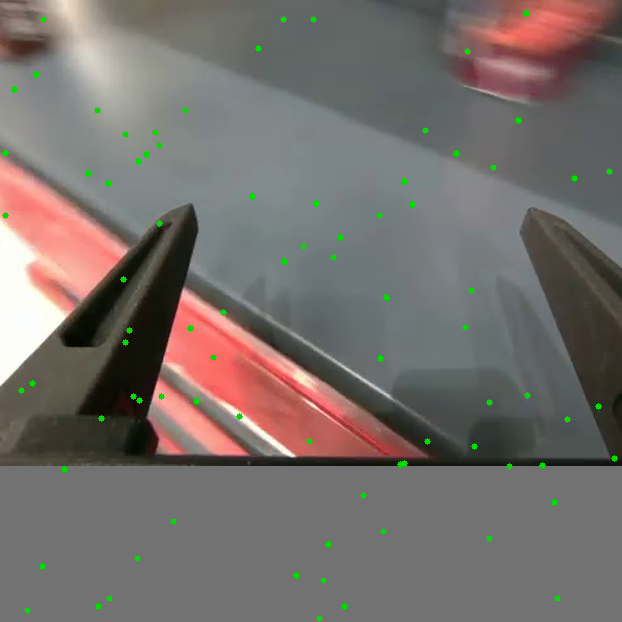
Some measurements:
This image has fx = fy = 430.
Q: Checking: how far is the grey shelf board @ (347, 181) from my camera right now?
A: 8.6 inches
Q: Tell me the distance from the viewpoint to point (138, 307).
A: 3.4 inches
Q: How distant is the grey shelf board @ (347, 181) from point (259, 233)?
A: 2.1 inches
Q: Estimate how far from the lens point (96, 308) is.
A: 3.4 inches
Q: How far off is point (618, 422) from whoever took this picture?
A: 3.1 inches
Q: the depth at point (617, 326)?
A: 3.1 inches
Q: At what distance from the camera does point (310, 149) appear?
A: 9.3 inches
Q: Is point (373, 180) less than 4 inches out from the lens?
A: no
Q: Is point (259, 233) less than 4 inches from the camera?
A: no
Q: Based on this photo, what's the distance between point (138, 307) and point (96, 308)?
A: 0.3 inches
